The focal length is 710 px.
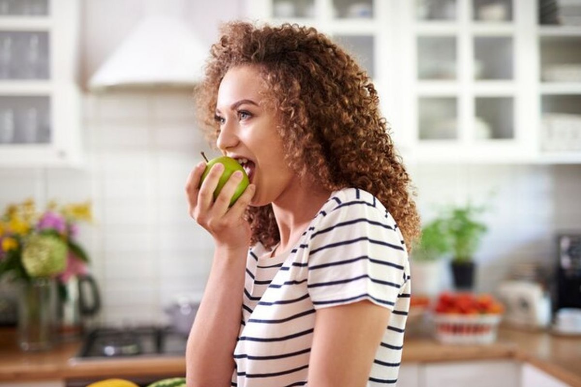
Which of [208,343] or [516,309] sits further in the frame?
[516,309]

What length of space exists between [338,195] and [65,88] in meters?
1.92

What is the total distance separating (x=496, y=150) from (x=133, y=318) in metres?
1.61

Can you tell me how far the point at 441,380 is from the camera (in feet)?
8.08

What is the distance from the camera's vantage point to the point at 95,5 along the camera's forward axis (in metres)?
2.94

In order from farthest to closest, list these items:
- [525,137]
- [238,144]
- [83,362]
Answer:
[525,137], [83,362], [238,144]

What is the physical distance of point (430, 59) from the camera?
2756 millimetres

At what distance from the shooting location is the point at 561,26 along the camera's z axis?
2.79 metres

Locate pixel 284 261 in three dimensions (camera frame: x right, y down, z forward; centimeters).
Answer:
(-1, 10, 100)

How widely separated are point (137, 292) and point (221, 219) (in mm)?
2069

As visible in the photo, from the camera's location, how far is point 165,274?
2.99 meters

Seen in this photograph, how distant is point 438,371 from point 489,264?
797 mm

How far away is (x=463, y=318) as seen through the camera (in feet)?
8.39

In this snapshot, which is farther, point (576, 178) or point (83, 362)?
point (576, 178)

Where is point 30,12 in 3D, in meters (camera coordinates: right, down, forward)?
(-0.95, -0.66, 2.62)

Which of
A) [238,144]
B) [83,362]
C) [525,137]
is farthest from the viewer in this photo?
[525,137]

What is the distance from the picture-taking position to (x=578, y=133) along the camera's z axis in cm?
280

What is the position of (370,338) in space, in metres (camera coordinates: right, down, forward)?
(0.10, 0.17, 0.86)

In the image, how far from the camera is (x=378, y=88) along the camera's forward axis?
8.82ft

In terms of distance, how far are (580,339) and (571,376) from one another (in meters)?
0.63

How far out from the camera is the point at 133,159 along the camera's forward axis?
9.74 ft

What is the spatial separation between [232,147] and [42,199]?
2.10 metres

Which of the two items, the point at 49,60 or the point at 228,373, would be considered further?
the point at 49,60
